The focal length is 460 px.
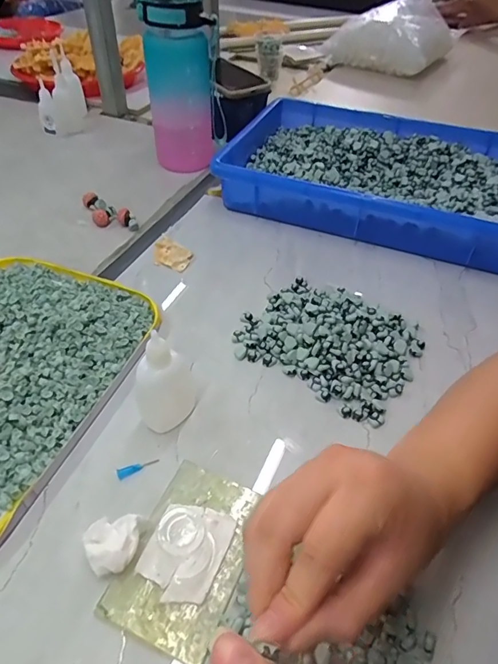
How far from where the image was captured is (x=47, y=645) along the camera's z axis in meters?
0.261

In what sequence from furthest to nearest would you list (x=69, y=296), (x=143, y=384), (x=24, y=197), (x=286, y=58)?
1. (x=286, y=58)
2. (x=24, y=197)
3. (x=69, y=296)
4. (x=143, y=384)

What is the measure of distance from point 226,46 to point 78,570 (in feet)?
3.638

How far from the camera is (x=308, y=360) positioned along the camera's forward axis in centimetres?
39.3

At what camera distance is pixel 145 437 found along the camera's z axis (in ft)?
1.135

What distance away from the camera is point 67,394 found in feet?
1.183

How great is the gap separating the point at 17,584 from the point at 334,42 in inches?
43.24

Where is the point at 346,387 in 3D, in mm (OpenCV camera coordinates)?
(80, 46, 378)

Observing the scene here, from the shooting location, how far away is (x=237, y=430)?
0.359 metres

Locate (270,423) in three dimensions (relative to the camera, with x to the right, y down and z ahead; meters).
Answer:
(0.017, 0.073, 0.365)

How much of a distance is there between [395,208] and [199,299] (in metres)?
0.227

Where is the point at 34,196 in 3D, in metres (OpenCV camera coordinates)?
(-0.287, -0.181, 0.610)

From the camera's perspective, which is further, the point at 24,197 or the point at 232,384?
the point at 24,197

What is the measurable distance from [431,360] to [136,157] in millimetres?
508

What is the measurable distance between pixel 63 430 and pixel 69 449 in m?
0.016

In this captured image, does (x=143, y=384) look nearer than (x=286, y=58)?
Yes

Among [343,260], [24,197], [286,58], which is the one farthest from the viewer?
[286,58]

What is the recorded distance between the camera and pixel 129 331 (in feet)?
1.342

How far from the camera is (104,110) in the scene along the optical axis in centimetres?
78.8

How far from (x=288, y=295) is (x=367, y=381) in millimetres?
122

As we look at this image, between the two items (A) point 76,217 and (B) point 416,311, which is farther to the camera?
(A) point 76,217

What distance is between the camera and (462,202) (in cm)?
51.4

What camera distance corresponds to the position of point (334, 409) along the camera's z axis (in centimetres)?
37.1
